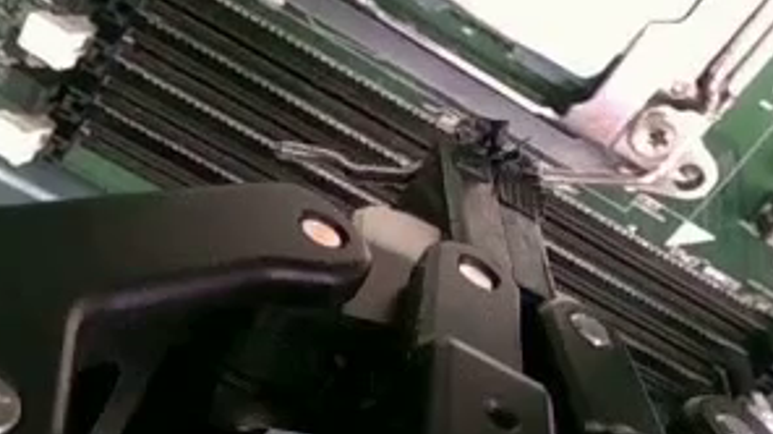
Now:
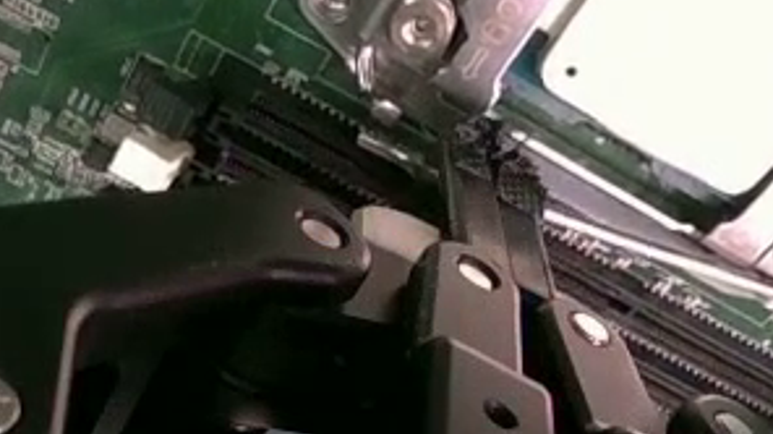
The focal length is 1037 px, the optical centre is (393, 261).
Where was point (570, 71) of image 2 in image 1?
out of view
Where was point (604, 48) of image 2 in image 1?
out of view
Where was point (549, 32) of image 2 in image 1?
out of view
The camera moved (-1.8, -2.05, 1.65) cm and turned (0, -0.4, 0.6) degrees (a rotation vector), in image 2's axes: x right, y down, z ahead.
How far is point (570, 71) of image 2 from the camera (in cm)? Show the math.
Match in image 1: out of view, so can't triangulate
Estimated depth ≈ 14.3 cm
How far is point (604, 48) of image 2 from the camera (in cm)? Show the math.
Match in image 1: out of view, so can't triangulate
Estimated depth ≈ 14.1 cm
